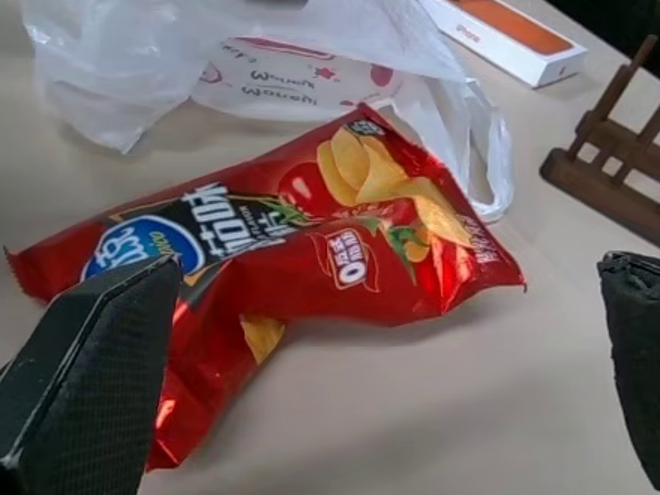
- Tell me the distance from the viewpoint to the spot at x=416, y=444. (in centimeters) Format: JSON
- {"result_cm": 23.5}
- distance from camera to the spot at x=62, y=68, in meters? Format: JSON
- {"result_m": 0.285}
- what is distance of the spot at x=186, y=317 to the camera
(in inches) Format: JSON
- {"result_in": 7.7}
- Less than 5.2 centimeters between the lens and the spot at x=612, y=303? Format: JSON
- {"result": false}
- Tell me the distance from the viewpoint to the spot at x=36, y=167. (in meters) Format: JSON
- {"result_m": 0.295}
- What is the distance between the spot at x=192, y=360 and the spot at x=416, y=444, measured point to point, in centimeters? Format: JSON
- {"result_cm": 9.8}
